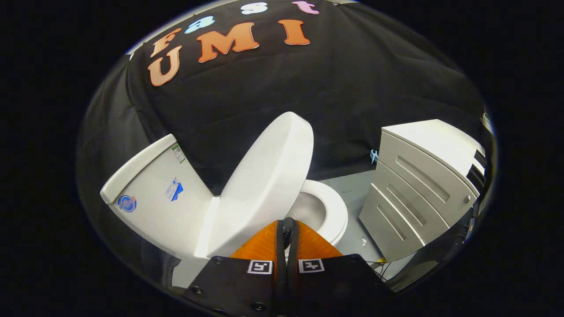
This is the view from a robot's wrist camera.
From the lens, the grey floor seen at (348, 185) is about 114.2 centimetres away.
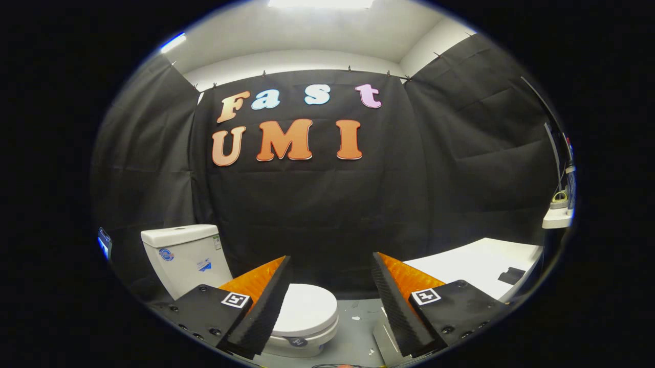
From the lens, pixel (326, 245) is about 116.8 centimetres away.
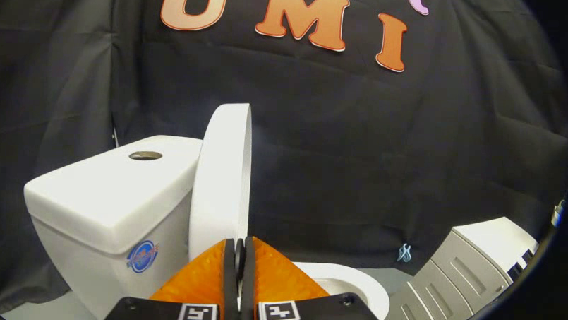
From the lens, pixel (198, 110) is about 99.0 centimetres away.
